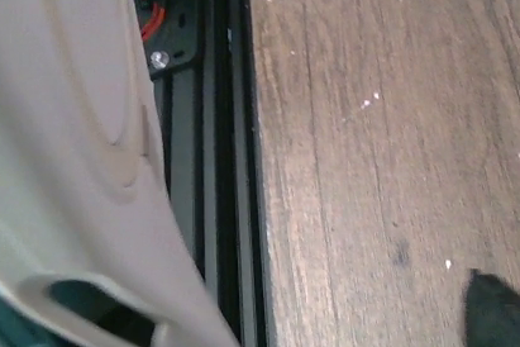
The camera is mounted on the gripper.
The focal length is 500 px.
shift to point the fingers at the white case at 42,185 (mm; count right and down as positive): -26, -48
